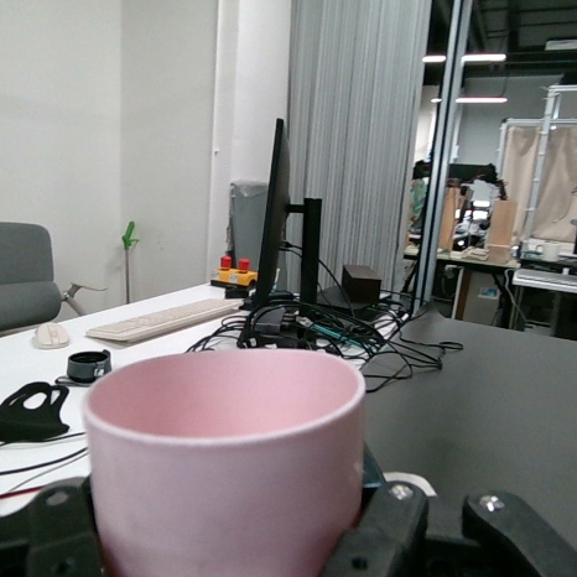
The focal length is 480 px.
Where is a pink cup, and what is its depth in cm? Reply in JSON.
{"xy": [225, 453], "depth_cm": 9.0}
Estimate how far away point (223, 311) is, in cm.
131.6
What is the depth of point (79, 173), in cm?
240.9
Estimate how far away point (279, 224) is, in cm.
94.9
